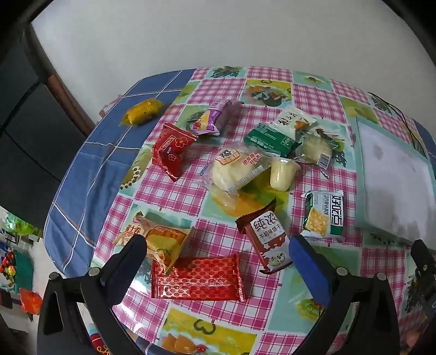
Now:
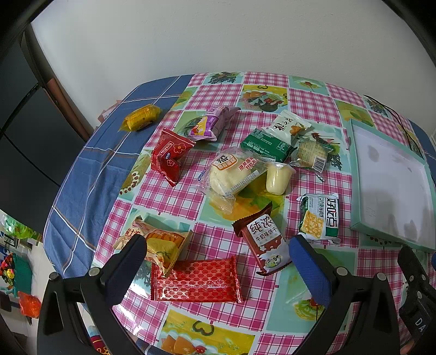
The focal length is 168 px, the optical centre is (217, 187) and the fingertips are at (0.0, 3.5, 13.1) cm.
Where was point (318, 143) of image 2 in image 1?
[323, 139]
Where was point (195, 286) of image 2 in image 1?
[197, 284]
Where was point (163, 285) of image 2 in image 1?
[164, 282]
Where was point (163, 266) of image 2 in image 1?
[164, 264]
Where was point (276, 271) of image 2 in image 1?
[280, 269]
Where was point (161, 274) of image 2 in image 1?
[162, 271]
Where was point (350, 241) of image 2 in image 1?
[354, 240]
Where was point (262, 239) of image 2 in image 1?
[265, 236]
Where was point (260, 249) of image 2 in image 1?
[263, 246]
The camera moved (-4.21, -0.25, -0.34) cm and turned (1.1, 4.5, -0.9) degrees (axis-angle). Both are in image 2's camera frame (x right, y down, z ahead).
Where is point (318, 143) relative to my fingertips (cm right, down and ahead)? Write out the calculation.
In image 1: (323, 139)
Lens distortion: too large to triangulate
Estimated depth ≈ 23.7 cm
Right of the camera ≈ 16.9 cm
Down from the camera ≈ -7.4 cm
From the fingertips = (right, down, depth) - fingertips = (16.9, -7.4, 23.7) - (0.0, 3.5, 13.1) = (16.9, -10.9, 10.6) cm
If I closed now, would that point be between the fingertips? no
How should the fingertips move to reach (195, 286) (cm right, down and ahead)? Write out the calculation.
In image 1: (197, 284)
Lens distortion: too large to triangulate
Estimated depth ≈ 17.7 cm
Right of the camera ≈ -2.7 cm
Down from the camera ≈ 11.9 cm
From the fingertips = (right, down, depth) - fingertips = (-2.7, 11.9, 17.7) - (0.0, 3.5, 13.1) = (-2.7, 8.4, 4.6) cm
If I closed now, would that point be between the fingertips? no
